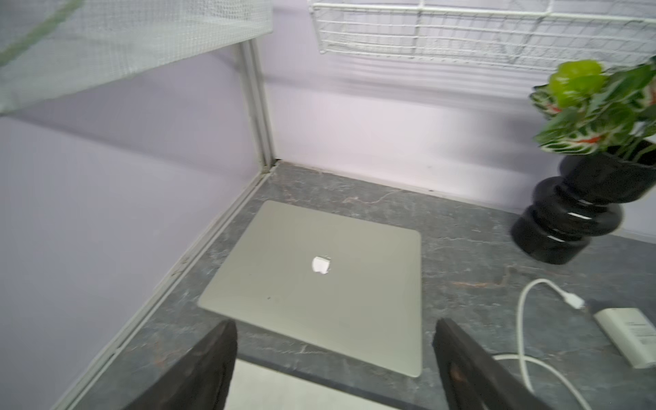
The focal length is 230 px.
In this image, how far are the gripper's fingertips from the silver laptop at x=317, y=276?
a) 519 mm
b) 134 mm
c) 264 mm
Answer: c)
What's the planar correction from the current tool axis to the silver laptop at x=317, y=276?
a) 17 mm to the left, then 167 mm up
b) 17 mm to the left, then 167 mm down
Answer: b)
